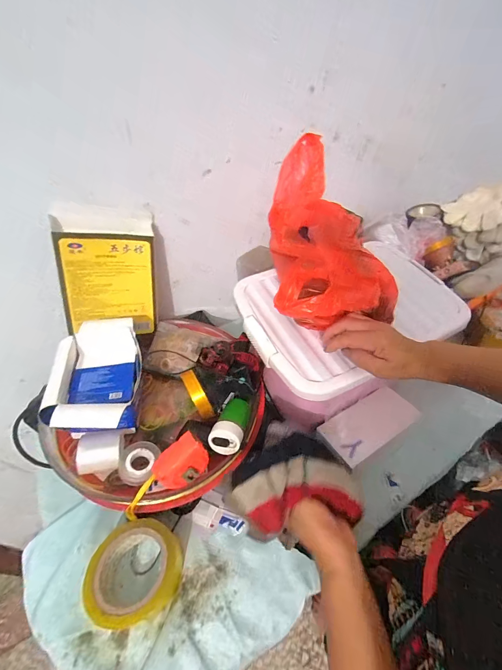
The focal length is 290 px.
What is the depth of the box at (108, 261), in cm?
49.0
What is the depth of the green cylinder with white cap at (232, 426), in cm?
47.2
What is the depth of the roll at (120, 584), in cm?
38.7
